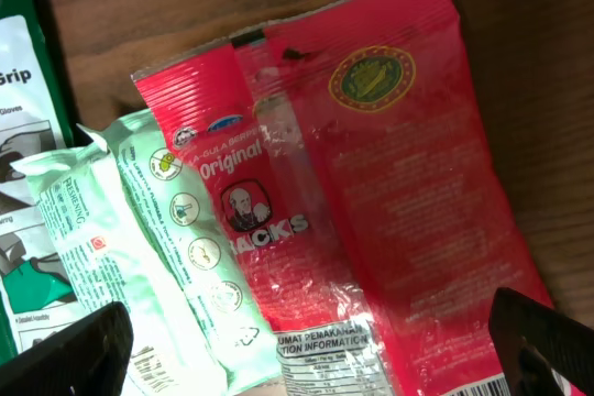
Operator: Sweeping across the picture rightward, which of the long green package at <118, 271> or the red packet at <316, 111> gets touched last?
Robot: the red packet
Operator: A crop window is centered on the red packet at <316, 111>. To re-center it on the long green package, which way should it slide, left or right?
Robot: left
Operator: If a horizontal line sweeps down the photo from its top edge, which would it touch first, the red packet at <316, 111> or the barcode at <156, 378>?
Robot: the red packet
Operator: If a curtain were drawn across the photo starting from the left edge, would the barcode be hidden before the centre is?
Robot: yes
